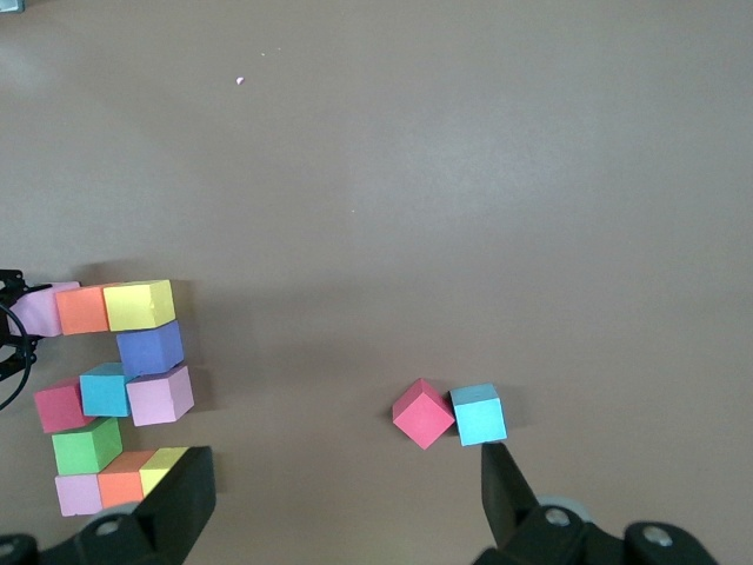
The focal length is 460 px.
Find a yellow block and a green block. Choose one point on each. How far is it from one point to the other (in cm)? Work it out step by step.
Yellow block: pixel (137, 305), depth ≈ 59.1 cm
Green block: pixel (85, 450), depth ≈ 62.0 cm
Gap in the image plane ≈ 21.9 cm
Depth gap = 62.0 - 59.1 = 2.9 cm
Straight-line distance = √(gap in the image plane² + depth gap²) = √(21.9² + 2.9²) = 22.1 cm
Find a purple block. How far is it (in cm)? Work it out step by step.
Pixel: (160, 399)
Edge pixels: (156, 375), (166, 422)
Apparent span = √((166 - 156)² + (422 - 375)²) = 48 px
Physical span ≈ 6.7 cm
Depth = focal length × physical span / apparent span = 460 × 6.7 / 48 = 64.2 cm
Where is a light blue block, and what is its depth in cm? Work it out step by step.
Pixel: (477, 403)
Edge pixels: (456, 419), (501, 409)
Apparent span = √((501 - 456)² + (419 - 409)²) = 46 px
Physical span ≈ 6.1 cm
Depth = focal length × physical span / apparent span = 460 × 6.1 / 46 = 61.0 cm
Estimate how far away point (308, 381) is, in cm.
66.1
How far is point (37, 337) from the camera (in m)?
0.607
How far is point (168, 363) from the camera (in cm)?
61.9
